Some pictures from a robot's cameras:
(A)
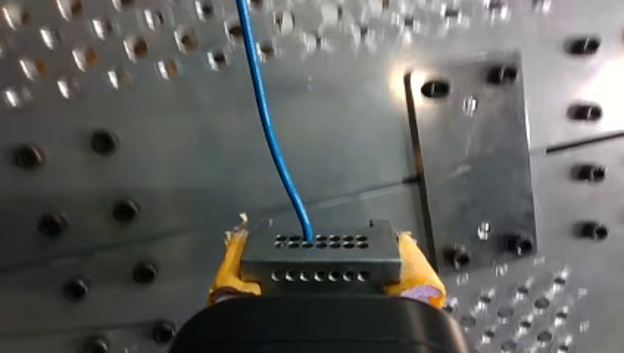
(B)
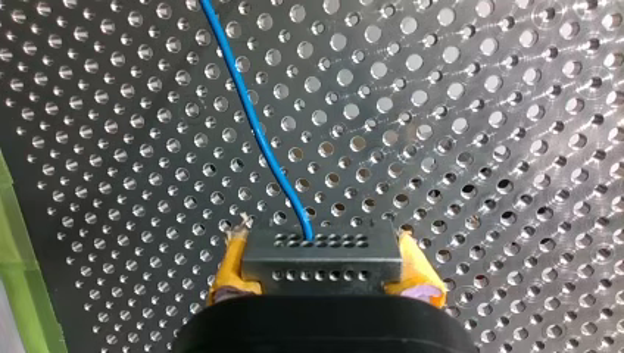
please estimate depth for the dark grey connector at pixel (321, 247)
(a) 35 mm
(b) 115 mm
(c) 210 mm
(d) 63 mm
b
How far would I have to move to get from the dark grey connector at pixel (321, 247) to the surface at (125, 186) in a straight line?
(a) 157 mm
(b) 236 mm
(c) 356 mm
b
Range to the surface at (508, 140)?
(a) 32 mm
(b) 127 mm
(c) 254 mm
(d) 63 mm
c
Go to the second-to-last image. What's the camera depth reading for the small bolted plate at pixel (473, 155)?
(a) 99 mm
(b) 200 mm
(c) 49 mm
b
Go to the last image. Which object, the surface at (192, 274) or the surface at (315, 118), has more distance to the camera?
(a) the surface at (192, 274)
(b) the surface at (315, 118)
a
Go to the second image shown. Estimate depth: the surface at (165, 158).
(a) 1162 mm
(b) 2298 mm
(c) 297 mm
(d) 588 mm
c
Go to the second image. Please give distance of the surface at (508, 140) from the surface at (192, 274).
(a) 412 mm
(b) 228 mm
b
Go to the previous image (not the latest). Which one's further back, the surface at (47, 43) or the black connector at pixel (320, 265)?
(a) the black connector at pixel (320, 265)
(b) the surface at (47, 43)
b
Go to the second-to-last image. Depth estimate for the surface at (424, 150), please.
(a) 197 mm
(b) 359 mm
a
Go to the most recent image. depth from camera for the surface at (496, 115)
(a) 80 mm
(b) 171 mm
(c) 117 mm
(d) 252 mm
d
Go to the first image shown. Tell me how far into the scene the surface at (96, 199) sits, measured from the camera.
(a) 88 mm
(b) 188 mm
b
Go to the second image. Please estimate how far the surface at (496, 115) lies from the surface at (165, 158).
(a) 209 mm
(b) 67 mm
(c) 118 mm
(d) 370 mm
a
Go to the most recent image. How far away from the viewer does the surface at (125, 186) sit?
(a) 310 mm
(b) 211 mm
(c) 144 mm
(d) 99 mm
a
